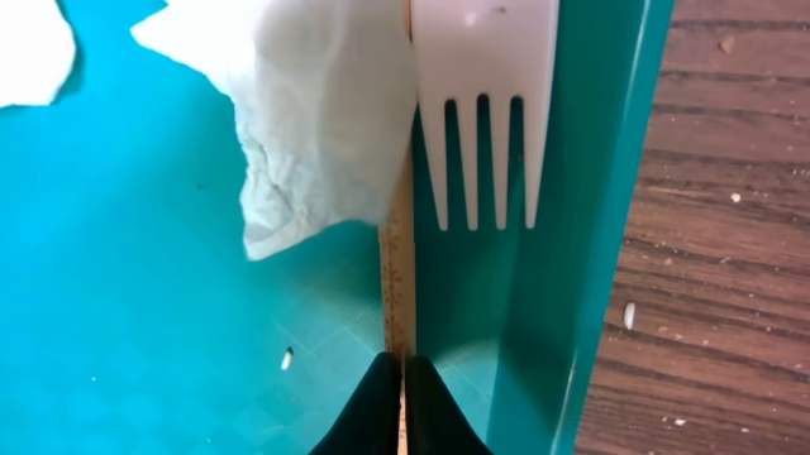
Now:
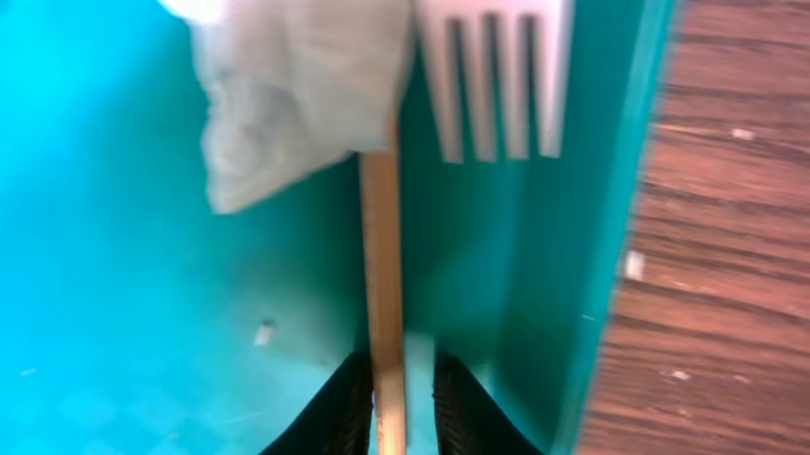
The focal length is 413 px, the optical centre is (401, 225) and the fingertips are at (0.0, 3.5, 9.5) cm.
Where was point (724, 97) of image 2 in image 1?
[719, 164]
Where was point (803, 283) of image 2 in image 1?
[806, 342]
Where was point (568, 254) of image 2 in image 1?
[561, 309]
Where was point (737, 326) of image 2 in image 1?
[740, 380]
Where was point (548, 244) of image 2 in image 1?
[542, 298]
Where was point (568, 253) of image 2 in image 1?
[561, 308]
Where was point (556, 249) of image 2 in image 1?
[549, 303]
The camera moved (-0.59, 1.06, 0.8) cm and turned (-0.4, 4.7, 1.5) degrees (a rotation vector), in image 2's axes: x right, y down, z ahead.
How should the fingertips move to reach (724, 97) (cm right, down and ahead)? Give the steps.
Match in image 1: (719, 164)
Lens distortion: small
With the camera's turn undone = (719, 164) rotated by (0.4, -4.7, -1.5) degrees = (667, 157)
Shift in y = 157 − 97 = 60 px
Pixels from centre = 157 − 225 = -68 px
Depth = (focal length × move down − pixels from centre × move ahead) / shift = (413 × 1.06 − (-68) × 0.8) / 60 = (437.78 − (-54.4)) / 60 = 492.18 / 60 = 8.2 cm
Right of the camera = (x − centre x) × depth / focal length = (724 − 401) × 8.2 / 413 = 6.4 cm
Down from the camera = (y − centre y) × depth / focal length = (97 − 225) × 8.2 / 413 = -2.5 cm
From the fingertips = (right, down, depth) − fingertips = (6.4, -2.5, 8.2) − (0.0, 3.5, 9.5) = (6.4, -6.0, -1.3) cm
Would the fingertips close on that exact spot? no
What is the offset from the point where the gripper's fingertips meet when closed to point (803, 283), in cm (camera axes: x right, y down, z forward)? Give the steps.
Match in image 1: (806, 342)
Lens distortion: small
With the camera's turn undone = (806, 342) rotated by (0.4, -4.7, -1.5) degrees = (746, 321)
Shift in x = 746 − 803 = -57 px
Pixels from centre = 746 − 401 = 345 px
Depth = (focal length × move right − pixels from centre × move ahead) / shift = (413 × (-0.59) − 345 × 0.8) / (-57) = (-243.67 − 276) / (-57) = -519.67 / (-57) = 9.1 cm
Right of the camera = (x − centre x) × depth / focal length = (803 − 401) × 9.1 / 413 = 8.9 cm
Down from the camera = (y − centre y) × depth / focal length = (283 − 225) × 9.1 / 413 = 1.3 cm
From the fingertips = (right, down, depth) − fingertips = (8.9, 1.3, 9.1) − (0.0, 3.5, 9.5) = (8.9, -2.2, -0.4) cm
Would the fingertips close on that exact spot? no
